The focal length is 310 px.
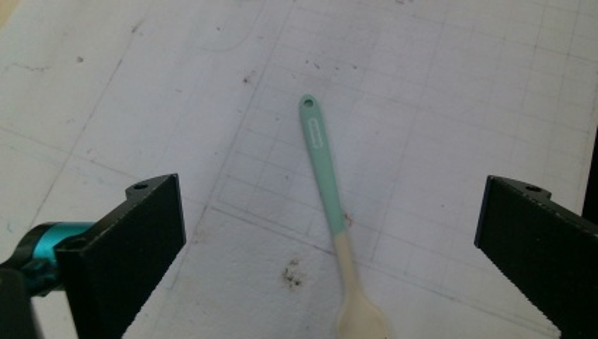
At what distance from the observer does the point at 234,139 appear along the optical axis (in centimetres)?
24.0

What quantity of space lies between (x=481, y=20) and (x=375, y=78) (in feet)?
0.33

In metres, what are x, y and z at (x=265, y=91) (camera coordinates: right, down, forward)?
(-0.027, -0.063, 0.247)

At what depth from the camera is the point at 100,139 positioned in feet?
0.82

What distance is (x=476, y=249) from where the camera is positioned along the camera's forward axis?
0.21 meters

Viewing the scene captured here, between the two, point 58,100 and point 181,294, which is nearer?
point 181,294

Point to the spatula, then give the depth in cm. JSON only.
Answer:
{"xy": [332, 212], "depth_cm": 21.5}

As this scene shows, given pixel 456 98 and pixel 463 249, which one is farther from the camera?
pixel 456 98

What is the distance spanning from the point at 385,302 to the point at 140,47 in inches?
11.27

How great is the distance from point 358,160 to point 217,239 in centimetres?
11.8

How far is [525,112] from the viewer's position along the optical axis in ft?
0.74

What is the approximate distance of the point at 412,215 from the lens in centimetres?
21.4

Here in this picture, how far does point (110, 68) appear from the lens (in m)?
0.27

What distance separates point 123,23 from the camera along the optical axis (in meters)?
0.28

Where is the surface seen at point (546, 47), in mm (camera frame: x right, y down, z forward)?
(191, -94, 235)

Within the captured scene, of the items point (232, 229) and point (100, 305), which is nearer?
point (100, 305)

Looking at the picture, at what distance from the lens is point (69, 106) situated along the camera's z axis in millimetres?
260

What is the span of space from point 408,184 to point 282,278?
0.11 metres
